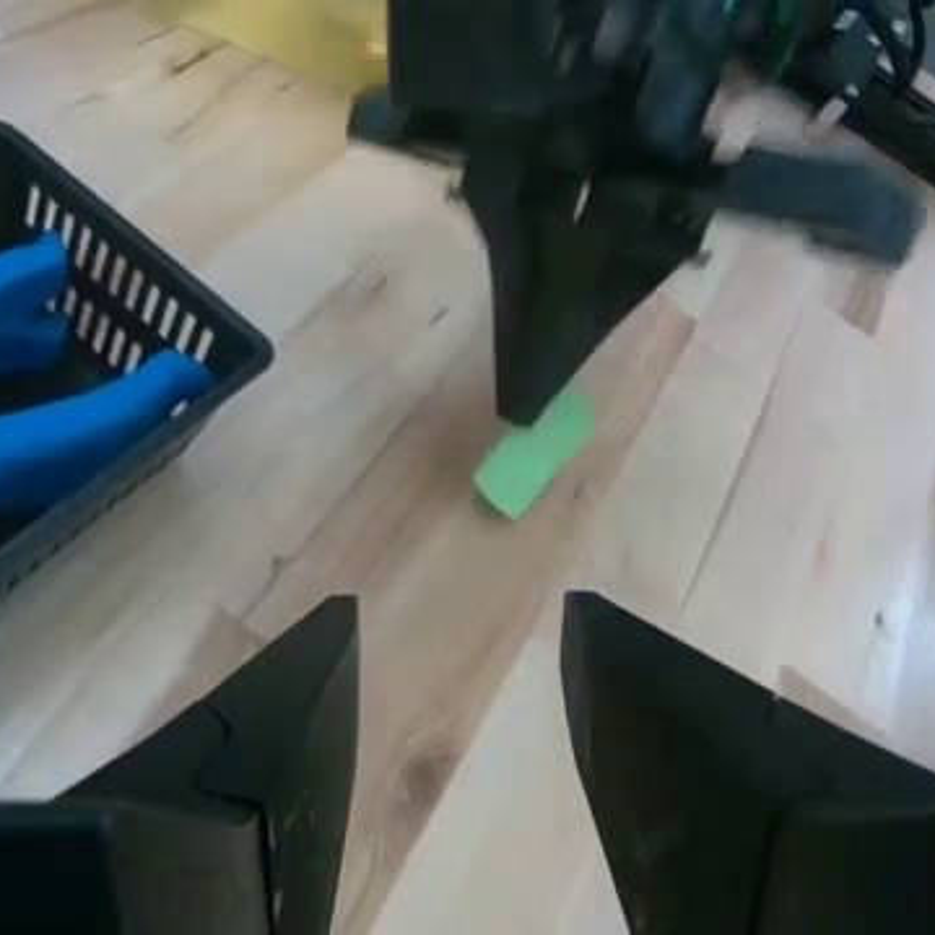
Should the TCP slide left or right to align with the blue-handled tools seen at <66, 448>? Left, as far as I can tell.
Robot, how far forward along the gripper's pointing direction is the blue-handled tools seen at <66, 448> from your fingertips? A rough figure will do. 0.10 metres.
